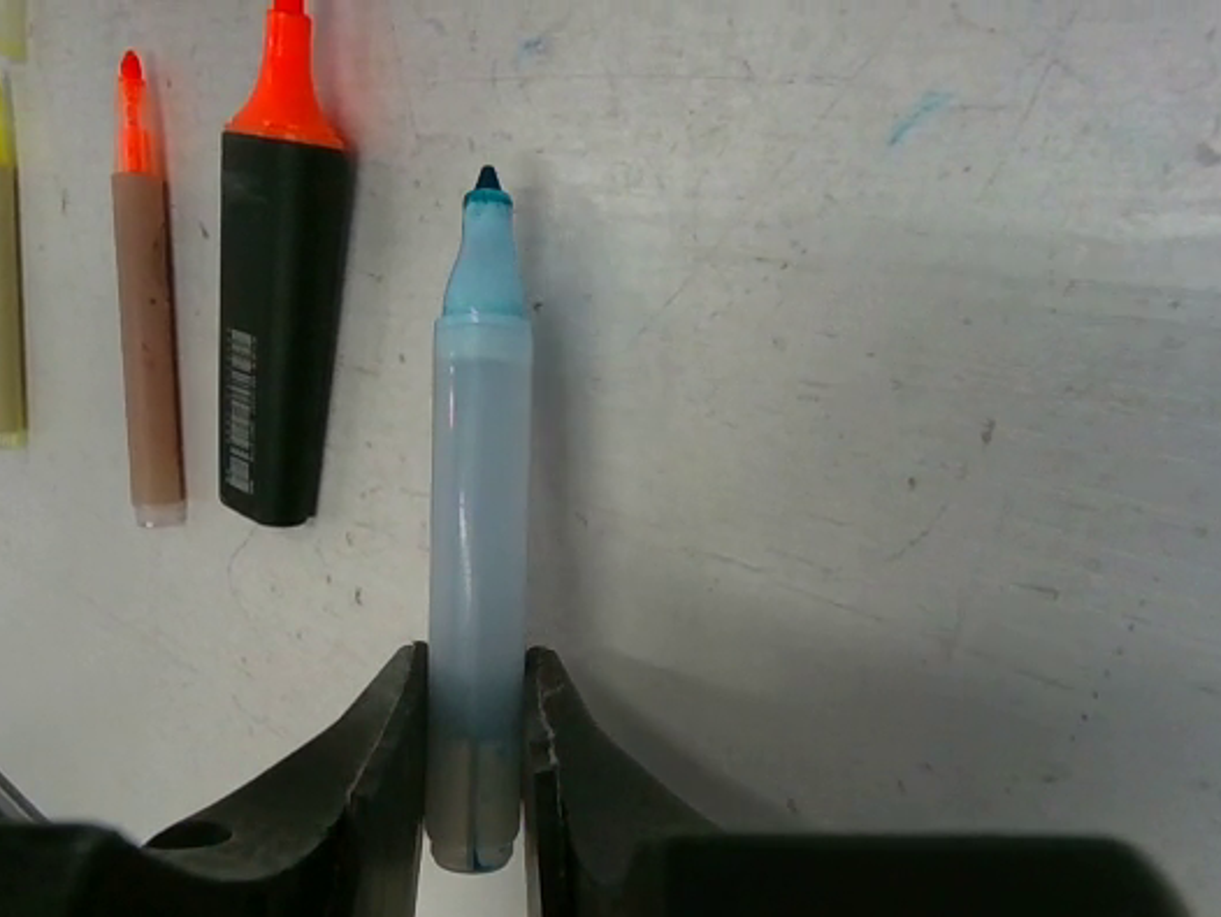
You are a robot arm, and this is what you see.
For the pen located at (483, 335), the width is 14 mm.
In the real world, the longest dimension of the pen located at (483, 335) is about 104 mm.
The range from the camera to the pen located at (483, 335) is 127 mm.
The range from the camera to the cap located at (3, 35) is 237 mm.
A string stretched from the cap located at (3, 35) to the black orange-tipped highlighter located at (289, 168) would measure 141 mm.
